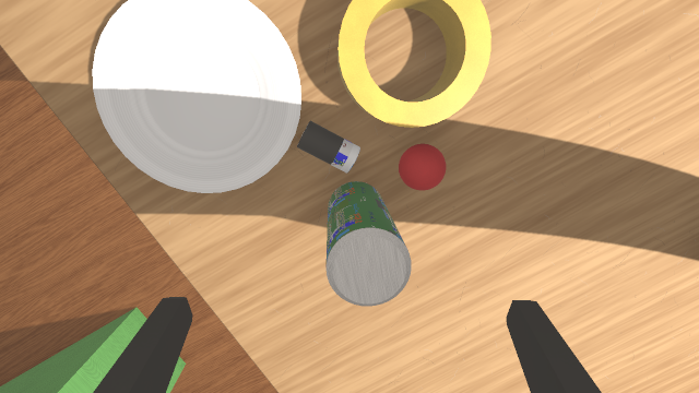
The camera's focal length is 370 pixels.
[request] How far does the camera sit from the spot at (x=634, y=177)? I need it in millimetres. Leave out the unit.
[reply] 359
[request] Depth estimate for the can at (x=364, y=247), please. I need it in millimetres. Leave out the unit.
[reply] 220
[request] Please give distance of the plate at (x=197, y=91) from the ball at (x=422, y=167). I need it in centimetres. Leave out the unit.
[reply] 20.2
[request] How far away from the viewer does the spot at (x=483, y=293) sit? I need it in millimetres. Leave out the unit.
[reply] 385
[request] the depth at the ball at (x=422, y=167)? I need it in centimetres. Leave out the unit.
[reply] 30.5
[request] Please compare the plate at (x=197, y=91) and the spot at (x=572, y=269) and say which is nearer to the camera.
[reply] plate at (x=197, y=91)
